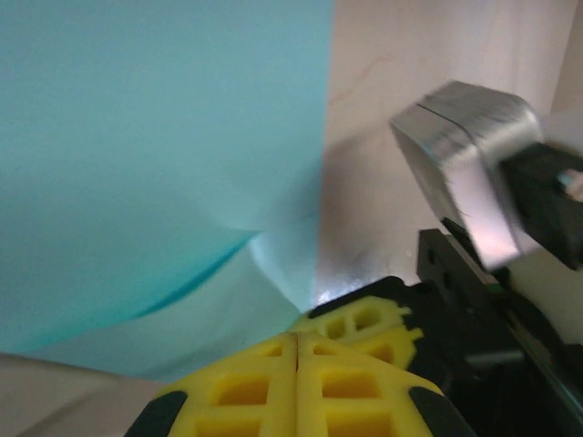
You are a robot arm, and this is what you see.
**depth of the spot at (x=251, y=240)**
11.3 cm

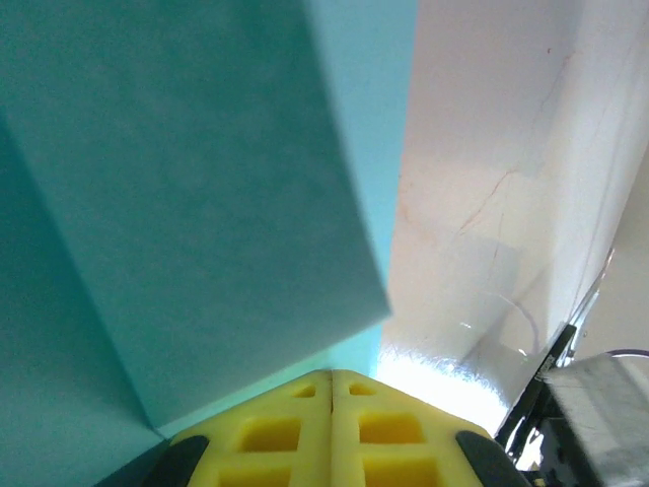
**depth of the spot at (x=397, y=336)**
11.6 cm

